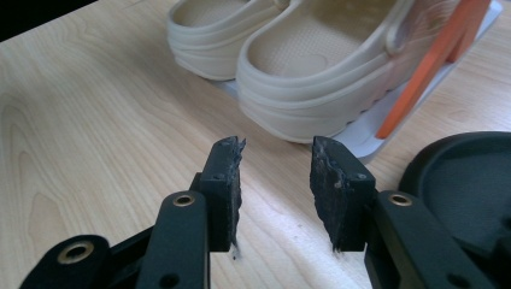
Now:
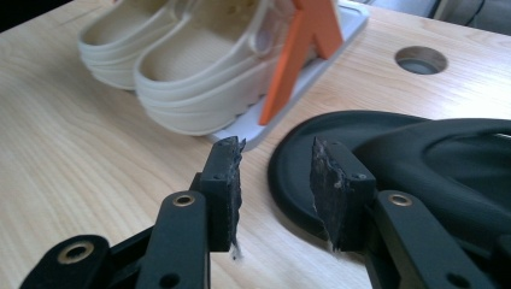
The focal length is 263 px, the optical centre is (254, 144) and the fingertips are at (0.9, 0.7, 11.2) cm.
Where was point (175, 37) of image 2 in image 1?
[282, 24]
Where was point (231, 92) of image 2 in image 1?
[355, 94]
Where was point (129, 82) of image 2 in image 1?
[218, 71]
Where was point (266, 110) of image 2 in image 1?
[391, 120]
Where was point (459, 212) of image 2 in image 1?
out of view
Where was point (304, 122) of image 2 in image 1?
[439, 141]
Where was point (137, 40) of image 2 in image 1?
[233, 25]
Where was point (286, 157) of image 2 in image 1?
[426, 185]
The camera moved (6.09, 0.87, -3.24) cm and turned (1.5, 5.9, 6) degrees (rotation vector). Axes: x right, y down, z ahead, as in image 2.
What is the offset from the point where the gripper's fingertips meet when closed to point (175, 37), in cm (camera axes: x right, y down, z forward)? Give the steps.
Match in image 1: (282, 24)
Lens distortion: small
With the camera's turn undone = (282, 24) rotated by (-1.5, -5.9, -6) degrees = (243, 32)
Parallax in x = 243 - 175 = 68 px
Pixels from centre = 243 - 254 = -11 px
Depth = (focal length * move right - pixels from centre * move ahead) / parallax = (263 * 6.09 - (-11) * (-3.24)) / 68 = (1601.67 - 35.64) / 68 = 1566.03 / 68 = 23.0 cm
Right of the camera = (x - centre x) * depth / focal length = (175 - 254) * 23.0 / 263 = -6.9 cm
Down from the camera = (y - centre y) * depth / focal length = (37 - 144) * 23.0 / 263 = -9.4 cm
Offset = (right, down, depth) - fingertips = (-6.9, -9.4, 23.0) - (0.9, 0.7, 11.2) = (-7.8, -10.1, 11.8) cm
If I closed now, would that point be between the fingertips? no
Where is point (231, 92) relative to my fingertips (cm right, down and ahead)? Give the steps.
Match in image 1: (355, 94)
Lens distortion: small
With the camera's turn undone = (355, 94) rotated by (-1.5, -5.9, -6) degrees = (320, 94)
Parallax in x = 320 - 231 = 89 px
Pixels from centre = 320 - 254 = 66 px
Depth = (focal length * move right - pixels from centre * move ahead) / parallax = (263 * 6.09 - 66 * (-3.24)) / 89 = (1601.67 - (-213.84)) / 89 = 1815.51 / 89 = 20.4 cm
Right of the camera = (x - centre x) * depth / focal length = (231 - 254) * 20.4 / 263 = -1.8 cm
Down from the camera = (y - centre y) * depth / focal length = (92 - 144) * 20.4 / 263 = -4.0 cm
Offset = (right, down, depth) - fingertips = (-1.8, -4.0, 20.4) - (0.9, 0.7, 11.2) = (-2.7, -4.7, 9.2) cm
If I closed now, would that point be between the fingertips? no
